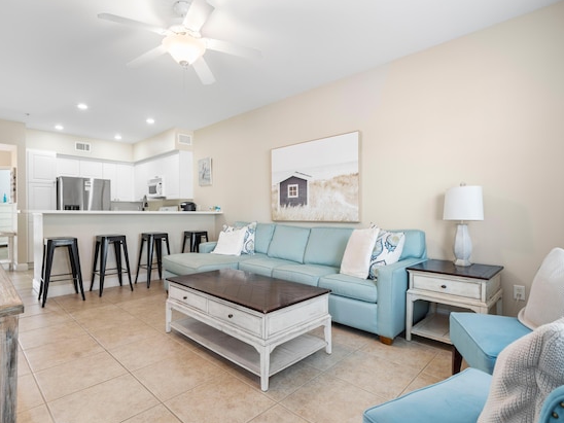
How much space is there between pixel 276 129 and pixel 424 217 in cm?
236

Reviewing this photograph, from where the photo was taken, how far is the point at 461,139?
288cm

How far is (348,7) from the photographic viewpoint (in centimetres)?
242

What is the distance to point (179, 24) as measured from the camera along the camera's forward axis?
2.52 meters

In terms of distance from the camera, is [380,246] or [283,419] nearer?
[283,419]

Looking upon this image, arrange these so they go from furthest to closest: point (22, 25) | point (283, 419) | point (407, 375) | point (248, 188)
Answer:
1. point (248, 188)
2. point (22, 25)
3. point (407, 375)
4. point (283, 419)

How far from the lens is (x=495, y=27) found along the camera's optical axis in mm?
2705

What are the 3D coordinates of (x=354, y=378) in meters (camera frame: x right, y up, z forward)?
(0.47, -1.08, 2.04)

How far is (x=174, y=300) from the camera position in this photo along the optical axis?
8.55 feet

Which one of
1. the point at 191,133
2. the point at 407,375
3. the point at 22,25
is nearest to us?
the point at 407,375

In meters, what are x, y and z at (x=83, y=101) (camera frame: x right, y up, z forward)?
(-2.84, 1.58, 4.32)

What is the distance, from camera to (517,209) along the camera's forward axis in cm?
262

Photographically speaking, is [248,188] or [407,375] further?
[248,188]

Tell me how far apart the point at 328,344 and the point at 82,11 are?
126 inches

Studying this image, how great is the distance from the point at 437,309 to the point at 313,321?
1.56 metres

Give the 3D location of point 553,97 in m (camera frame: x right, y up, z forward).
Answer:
(2.09, 0.88, 2.48)

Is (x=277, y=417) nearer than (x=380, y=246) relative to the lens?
Yes

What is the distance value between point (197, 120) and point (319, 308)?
4235 millimetres

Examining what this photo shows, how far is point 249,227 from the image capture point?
170 inches

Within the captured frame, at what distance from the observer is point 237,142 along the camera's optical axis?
5.07 metres

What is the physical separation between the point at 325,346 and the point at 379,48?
274 centimetres

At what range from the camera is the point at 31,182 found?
18.7 feet

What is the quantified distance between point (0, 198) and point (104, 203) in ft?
8.68
